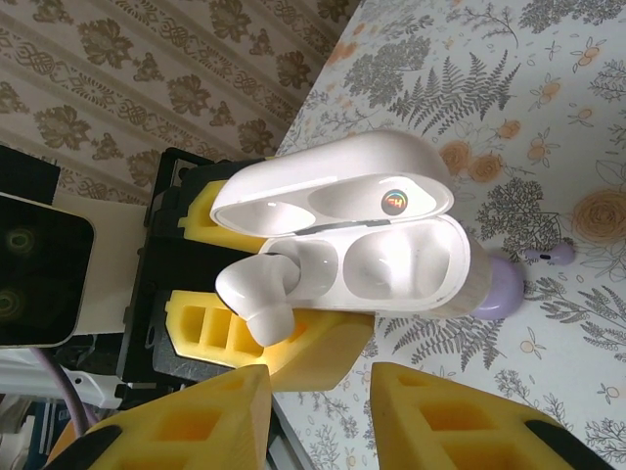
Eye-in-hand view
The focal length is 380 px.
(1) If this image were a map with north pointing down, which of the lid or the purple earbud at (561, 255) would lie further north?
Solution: the purple earbud
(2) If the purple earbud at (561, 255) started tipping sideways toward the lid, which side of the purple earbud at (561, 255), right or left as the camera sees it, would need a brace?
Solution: left
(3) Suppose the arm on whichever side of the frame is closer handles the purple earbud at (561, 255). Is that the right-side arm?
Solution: yes
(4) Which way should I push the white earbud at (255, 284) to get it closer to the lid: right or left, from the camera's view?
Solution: right
